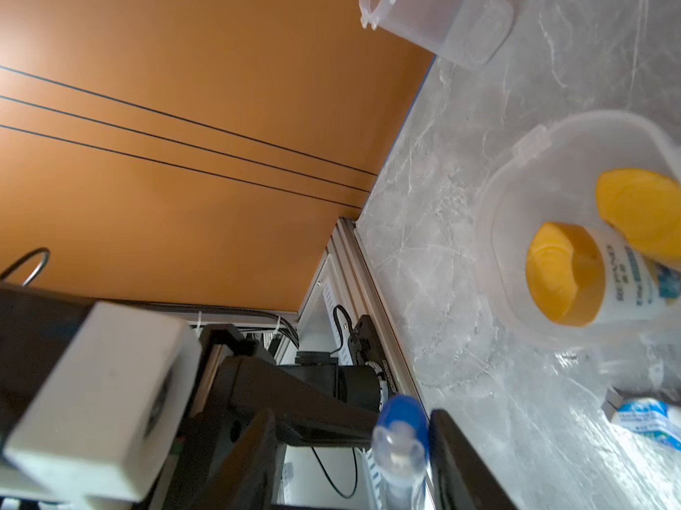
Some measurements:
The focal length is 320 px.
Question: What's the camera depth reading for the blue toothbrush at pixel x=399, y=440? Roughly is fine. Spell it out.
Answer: nine centimetres

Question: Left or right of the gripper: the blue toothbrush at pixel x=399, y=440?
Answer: right

